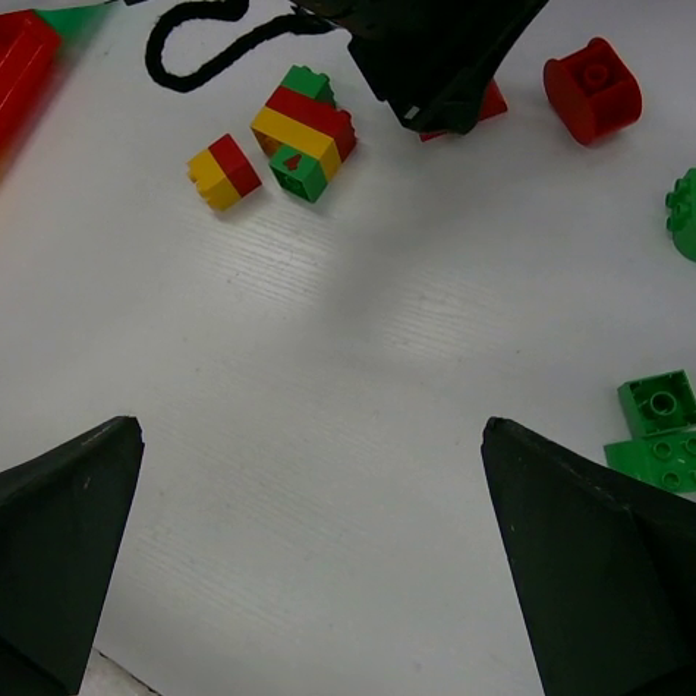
Prompt: If the green brick at pixel [299, 172] drifted to the right in the image, would it gain clearance from the green lego at pixel [660, 403]?
Response: no

Prompt: Is the green lego at pixel [660, 403] closer to the image's left edge than to its right edge?
Response: no

